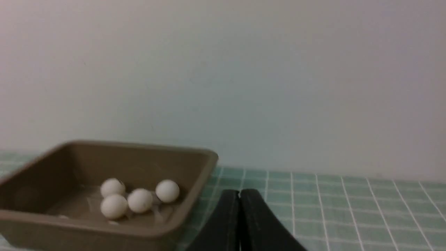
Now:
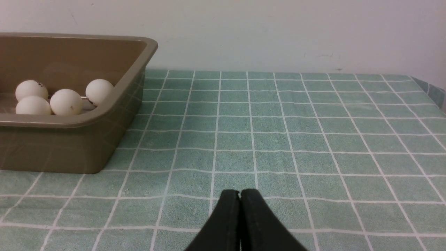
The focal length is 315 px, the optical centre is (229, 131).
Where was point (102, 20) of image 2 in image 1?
[172, 127]
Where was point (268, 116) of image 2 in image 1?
[309, 221]
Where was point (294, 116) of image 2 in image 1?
[333, 222]
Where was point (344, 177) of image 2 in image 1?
out of view
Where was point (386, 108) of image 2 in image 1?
[422, 219]
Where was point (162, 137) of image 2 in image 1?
hidden
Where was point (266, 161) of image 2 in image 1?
out of view
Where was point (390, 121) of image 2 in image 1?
[425, 233]
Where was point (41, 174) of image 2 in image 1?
out of view
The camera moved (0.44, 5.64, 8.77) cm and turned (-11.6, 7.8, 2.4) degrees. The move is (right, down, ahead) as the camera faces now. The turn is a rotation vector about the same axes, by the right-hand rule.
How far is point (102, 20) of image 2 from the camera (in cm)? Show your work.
In image 1: (172, 127)
Lens distortion: small
Without the rotation = (172, 127) rotated by (11.6, -7.8, -2.4) degrees = (123, 64)
Parallax in y = 64 - 20 = 44 px
Pixels from centre = 64 - 131 = -67 px
Depth = (focal length * move down - pixels from centre * move ahead) / parallax = (315 * 5.64 - (-67) * 8.77) / 44 = (1776.6 - (-587.59)) / 44 = 2364.19 / 44 = 53.7 cm
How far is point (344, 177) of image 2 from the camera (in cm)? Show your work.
In image 1: out of view, so can't triangulate
Estimated depth: about 36.2 cm
